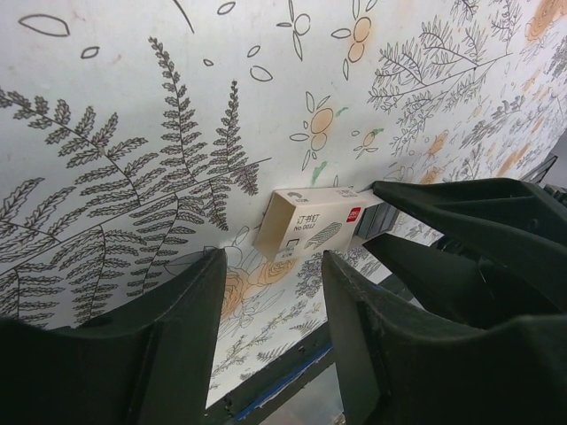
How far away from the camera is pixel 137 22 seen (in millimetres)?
81

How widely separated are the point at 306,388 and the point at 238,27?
0.382 meters

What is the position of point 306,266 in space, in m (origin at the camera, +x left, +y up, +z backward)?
(-0.018, -0.031, -0.212)

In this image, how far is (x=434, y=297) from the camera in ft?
0.605

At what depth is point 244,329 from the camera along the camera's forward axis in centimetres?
20.7

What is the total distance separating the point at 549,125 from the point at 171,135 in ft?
1.724

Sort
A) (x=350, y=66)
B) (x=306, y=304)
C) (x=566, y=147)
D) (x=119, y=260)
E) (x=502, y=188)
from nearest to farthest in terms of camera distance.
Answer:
(x=119, y=260) → (x=350, y=66) → (x=502, y=188) → (x=306, y=304) → (x=566, y=147)

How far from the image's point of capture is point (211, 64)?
9.9 cm

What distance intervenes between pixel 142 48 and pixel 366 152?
5.00 inches

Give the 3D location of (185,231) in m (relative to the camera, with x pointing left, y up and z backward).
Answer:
(0.034, -0.006, -0.130)

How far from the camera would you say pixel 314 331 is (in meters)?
0.302

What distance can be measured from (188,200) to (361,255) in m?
0.174

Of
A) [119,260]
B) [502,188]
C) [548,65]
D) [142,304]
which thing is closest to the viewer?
[142,304]

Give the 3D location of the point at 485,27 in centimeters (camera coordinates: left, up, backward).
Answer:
(-11.6, 10.5, -19.1)

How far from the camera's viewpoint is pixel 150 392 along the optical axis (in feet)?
0.208

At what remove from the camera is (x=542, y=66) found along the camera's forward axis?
29.5cm

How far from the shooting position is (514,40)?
0.226 metres

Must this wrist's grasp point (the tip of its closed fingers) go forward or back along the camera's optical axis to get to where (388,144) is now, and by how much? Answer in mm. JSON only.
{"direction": "forward", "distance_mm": 44}

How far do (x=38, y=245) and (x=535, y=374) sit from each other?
0.111 m

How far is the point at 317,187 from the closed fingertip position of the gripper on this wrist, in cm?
4.4

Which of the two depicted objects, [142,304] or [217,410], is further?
[217,410]

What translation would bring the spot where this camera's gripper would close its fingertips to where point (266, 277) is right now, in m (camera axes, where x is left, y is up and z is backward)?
(0.004, -0.015, -0.039)

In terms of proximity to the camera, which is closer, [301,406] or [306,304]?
[306,304]

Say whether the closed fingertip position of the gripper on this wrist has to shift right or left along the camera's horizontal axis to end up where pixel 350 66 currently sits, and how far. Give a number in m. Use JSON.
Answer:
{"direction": "right", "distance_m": 0.031}

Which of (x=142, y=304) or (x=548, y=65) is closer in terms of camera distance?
(x=142, y=304)

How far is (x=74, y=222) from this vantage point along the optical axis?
0.099 metres

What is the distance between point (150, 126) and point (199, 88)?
0.018 meters
